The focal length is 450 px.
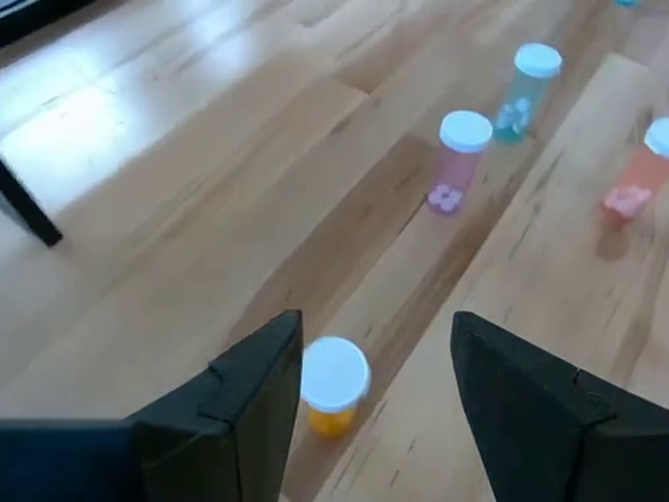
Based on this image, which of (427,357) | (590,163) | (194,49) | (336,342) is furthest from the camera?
(194,49)

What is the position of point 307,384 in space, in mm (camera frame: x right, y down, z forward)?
(-10, 48, 162)

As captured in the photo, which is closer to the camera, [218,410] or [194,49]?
[218,410]

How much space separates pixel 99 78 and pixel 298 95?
0.511 feet

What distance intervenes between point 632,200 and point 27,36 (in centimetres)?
47.6

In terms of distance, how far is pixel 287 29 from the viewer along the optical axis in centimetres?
39.0

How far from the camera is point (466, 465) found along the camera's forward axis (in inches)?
7.97

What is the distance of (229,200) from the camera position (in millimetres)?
286

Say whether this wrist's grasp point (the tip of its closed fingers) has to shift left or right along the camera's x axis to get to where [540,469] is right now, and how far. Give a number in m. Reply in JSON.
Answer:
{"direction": "right", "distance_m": 0.020}

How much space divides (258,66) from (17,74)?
0.610ft

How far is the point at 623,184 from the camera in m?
0.271

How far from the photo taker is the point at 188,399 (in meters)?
0.064

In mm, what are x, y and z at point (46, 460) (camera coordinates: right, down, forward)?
(-22, 16, 35)

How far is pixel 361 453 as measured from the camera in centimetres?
20.5

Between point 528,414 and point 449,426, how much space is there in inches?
6.02

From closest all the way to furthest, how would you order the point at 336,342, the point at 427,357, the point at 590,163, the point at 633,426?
the point at 633,426 → the point at 336,342 → the point at 427,357 → the point at 590,163

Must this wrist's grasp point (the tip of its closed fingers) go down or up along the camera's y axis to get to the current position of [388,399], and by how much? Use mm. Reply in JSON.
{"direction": "down", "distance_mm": 52}

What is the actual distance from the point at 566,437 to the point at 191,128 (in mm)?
312

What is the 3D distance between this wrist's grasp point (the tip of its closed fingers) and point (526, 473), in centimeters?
4.4

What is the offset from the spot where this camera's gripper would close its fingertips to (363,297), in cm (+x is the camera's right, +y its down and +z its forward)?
(0.3, 0.6, 14.0)

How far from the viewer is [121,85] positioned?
34.7 cm

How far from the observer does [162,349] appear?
23.2 centimetres

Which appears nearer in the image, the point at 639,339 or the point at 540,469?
the point at 540,469

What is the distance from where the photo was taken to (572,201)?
0.287 metres

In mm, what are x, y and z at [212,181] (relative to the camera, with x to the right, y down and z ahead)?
(-79, -45, 294)

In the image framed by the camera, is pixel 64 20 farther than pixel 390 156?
Yes

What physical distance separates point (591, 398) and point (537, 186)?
10.11 inches
